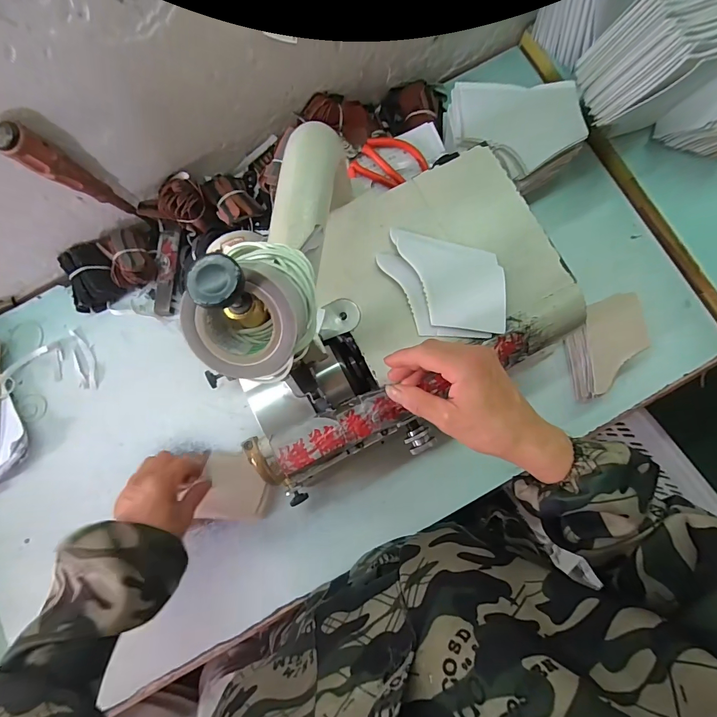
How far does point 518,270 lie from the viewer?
385 mm

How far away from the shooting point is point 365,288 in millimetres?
388

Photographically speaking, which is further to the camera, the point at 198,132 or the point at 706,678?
the point at 198,132

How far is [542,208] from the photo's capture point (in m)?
0.56

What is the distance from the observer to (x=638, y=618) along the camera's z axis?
0.23 m

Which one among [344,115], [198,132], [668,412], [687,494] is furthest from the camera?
[668,412]

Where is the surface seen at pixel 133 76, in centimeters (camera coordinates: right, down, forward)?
(-21.5, -26.9, 36.9)

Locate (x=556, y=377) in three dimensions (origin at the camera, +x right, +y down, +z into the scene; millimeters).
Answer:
(267, 26, 523)

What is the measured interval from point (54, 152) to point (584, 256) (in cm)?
65.9

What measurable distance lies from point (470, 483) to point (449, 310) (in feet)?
0.74

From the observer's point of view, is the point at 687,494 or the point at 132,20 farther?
the point at 687,494

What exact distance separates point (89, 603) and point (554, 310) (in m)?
0.49

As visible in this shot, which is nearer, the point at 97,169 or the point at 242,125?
the point at 97,169

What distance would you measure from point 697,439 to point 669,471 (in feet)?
1.70

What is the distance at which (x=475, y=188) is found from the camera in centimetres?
40.3

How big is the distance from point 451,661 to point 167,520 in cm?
28.3

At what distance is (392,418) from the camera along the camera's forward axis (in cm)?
37.5

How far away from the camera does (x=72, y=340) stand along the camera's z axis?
54.0cm

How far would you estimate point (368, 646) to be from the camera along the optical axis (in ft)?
0.93

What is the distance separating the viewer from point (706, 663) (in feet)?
0.65

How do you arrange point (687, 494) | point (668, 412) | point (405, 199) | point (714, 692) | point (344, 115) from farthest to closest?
1. point (668, 412)
2. point (687, 494)
3. point (344, 115)
4. point (405, 199)
5. point (714, 692)

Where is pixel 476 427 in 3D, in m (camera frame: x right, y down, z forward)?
(0.089, 0.052, 0.293)

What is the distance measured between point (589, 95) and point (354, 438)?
50.7cm
